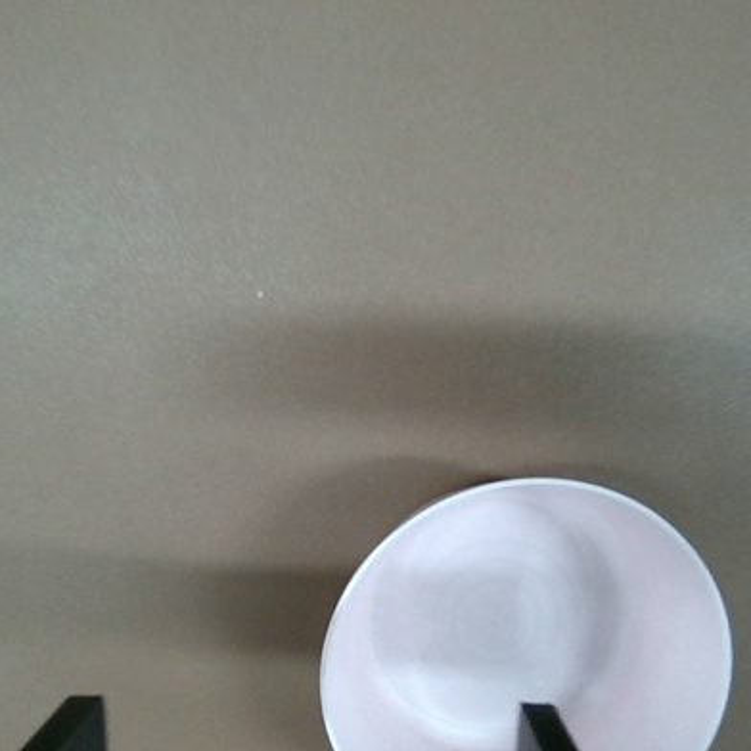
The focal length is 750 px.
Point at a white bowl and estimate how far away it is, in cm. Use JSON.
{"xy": [554, 592], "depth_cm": 25.4}
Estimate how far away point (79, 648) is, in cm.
25.3
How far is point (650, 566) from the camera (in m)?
0.229
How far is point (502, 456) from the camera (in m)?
0.246
